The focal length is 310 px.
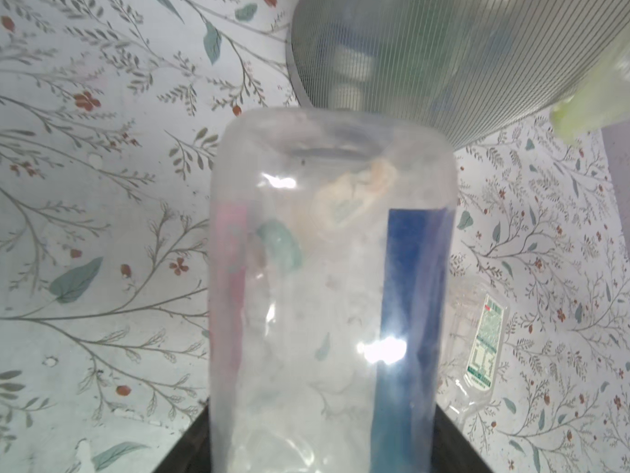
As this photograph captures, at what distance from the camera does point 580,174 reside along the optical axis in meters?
0.55

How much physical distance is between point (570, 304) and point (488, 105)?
0.39m

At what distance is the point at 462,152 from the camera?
1.334 feet

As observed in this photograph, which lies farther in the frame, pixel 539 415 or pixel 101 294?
pixel 539 415

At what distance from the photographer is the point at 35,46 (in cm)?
22.0

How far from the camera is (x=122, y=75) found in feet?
0.79

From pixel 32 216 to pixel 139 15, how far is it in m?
0.17

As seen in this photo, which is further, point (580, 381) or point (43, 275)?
point (580, 381)

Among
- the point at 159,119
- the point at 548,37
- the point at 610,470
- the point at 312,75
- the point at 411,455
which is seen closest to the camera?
the point at 411,455

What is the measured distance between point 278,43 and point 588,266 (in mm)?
563

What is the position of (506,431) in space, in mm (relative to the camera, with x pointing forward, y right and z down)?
(336, 214, 203)

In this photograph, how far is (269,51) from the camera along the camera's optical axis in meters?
0.30

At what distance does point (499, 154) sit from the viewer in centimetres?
44.4

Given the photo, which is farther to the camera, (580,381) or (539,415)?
(580,381)

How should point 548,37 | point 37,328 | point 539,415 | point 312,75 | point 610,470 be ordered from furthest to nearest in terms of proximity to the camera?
point 610,470 > point 539,415 > point 312,75 > point 37,328 > point 548,37

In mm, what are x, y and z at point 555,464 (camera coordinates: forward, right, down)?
(359, 288, 255)

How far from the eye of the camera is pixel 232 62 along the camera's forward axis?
0.28 metres

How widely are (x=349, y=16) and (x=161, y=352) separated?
0.26m

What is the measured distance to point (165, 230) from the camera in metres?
0.23

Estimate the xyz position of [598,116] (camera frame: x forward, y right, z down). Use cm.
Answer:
(18.8, 17.8, -7.0)

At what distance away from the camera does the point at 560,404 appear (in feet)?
1.27

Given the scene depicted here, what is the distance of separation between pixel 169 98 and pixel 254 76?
0.08 m

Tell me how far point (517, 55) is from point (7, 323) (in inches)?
12.95
